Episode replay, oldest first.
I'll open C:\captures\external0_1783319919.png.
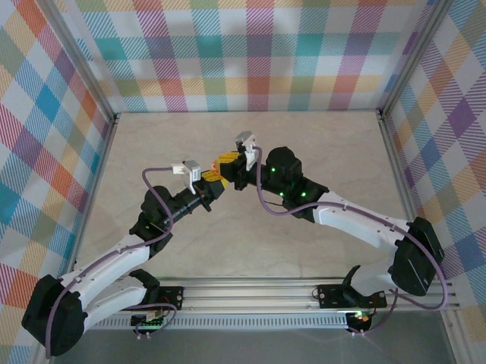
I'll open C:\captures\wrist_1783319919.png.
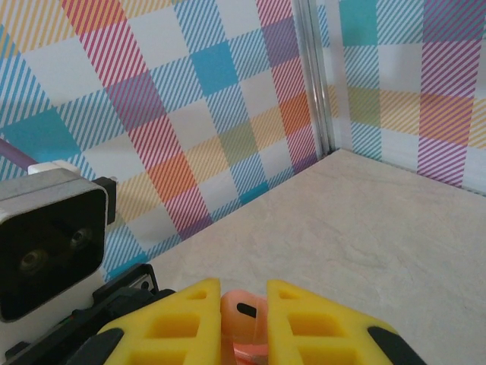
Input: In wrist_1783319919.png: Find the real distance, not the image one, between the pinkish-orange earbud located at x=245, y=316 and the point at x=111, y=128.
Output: 55.0 cm
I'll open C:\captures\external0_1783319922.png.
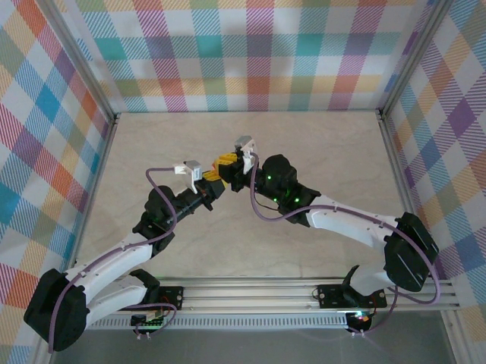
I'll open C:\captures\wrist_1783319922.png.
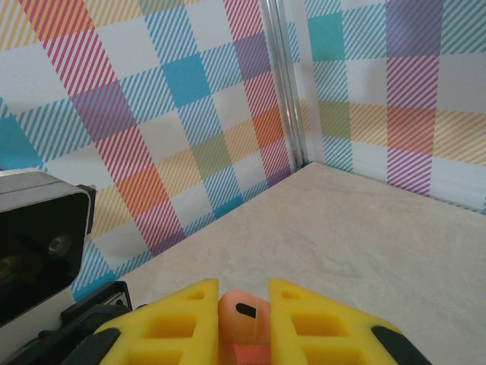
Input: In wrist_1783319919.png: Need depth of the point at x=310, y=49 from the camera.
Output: 69.3 cm
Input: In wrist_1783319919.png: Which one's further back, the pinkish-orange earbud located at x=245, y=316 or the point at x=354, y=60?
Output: the point at x=354, y=60
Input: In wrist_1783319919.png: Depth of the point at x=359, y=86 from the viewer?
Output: 65.6 cm
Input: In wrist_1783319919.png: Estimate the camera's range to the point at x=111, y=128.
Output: 55.5 cm
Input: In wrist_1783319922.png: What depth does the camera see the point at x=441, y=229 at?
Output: 48.8 cm
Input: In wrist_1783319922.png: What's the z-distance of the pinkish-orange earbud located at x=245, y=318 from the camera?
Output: 8.2 cm
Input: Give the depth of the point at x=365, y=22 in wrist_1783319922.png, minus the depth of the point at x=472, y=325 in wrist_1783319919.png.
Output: 17.4 cm
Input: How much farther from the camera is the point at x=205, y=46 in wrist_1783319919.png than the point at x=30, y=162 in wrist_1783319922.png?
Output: 9.2 cm
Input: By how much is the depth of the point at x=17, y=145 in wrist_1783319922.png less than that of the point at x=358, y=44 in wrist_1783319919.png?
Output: 12.8 cm
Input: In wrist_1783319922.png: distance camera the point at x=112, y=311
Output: 13.1 cm
